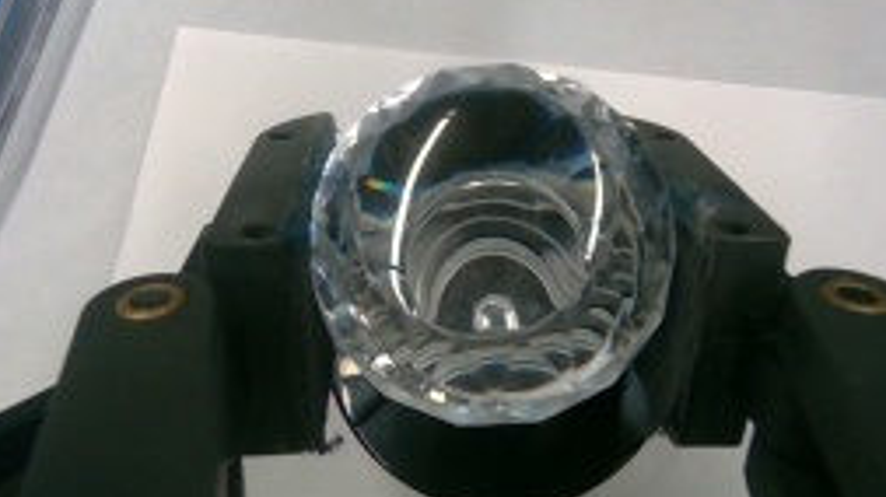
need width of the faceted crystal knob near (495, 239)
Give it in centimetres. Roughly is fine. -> 4 cm
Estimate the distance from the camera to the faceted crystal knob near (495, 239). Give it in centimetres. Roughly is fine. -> 10 cm
